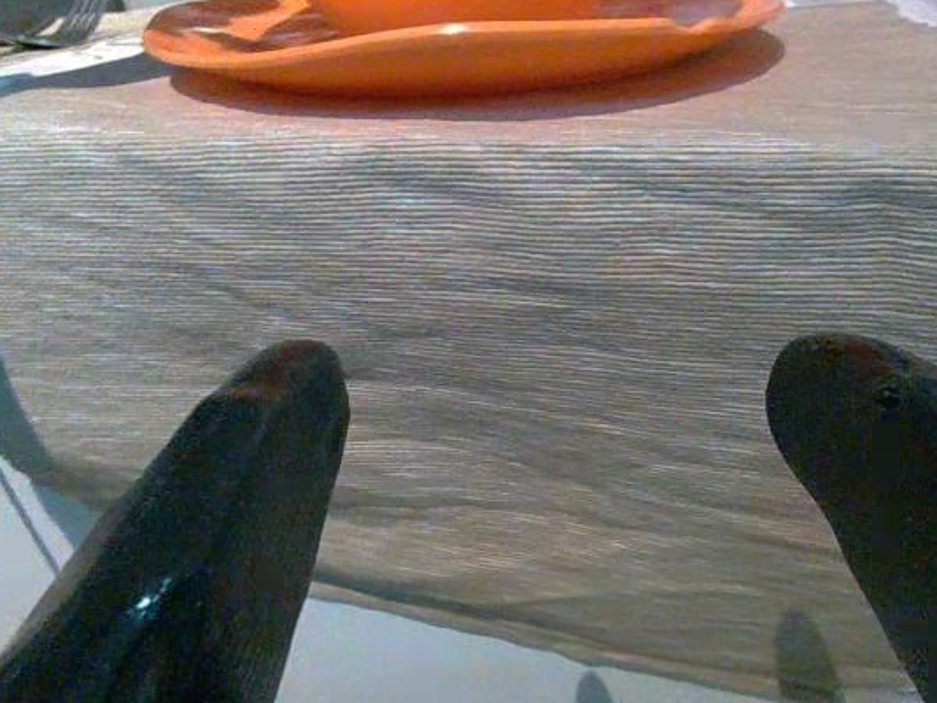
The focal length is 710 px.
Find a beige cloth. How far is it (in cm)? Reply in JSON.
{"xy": [561, 283], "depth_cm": 16.3}
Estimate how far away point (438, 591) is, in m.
0.25
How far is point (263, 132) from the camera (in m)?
0.17
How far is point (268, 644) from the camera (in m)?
0.07
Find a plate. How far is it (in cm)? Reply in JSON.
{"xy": [645, 39], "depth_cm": 16.3}
